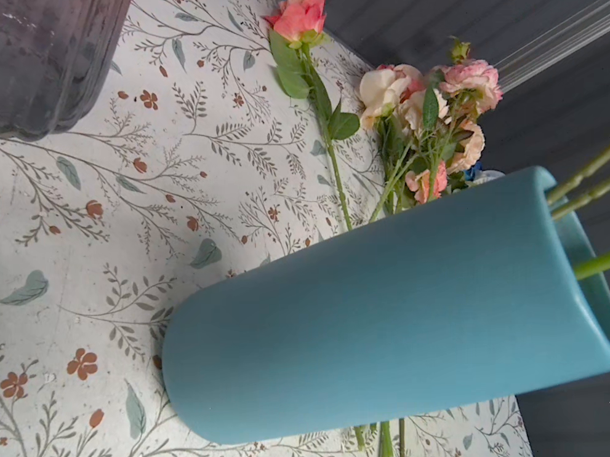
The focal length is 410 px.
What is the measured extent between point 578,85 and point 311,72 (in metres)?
0.495

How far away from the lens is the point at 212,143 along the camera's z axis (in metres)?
0.357

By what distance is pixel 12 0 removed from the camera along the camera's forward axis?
0.165 m

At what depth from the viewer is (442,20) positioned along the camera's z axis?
70.5cm

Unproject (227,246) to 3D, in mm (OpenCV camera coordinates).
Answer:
(-64, 15, 328)

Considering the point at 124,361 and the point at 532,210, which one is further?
the point at 124,361

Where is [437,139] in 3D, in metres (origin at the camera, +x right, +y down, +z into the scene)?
(0.165, -0.105, 0.580)

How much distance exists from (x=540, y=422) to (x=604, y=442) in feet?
0.247

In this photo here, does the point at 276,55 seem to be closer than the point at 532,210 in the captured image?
No

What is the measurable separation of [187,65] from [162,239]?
0.547 ft

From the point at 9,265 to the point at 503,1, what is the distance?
744 mm

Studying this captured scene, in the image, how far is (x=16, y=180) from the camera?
21.9 centimetres

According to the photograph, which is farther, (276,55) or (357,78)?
(357,78)

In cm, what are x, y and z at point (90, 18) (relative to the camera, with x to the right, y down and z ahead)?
(-9.9, -9.0, 18.3)

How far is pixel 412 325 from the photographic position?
0.508 feet

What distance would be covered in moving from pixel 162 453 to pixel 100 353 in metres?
0.067

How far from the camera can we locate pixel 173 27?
372 millimetres

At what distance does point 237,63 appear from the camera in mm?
428

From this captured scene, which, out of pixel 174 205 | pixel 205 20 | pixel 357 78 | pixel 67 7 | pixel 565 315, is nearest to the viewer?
pixel 565 315

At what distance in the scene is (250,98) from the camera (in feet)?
1.391

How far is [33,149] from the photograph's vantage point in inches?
9.24

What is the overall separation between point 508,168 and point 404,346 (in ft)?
2.384

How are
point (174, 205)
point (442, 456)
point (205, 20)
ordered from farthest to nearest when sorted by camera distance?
point (442, 456) > point (205, 20) > point (174, 205)
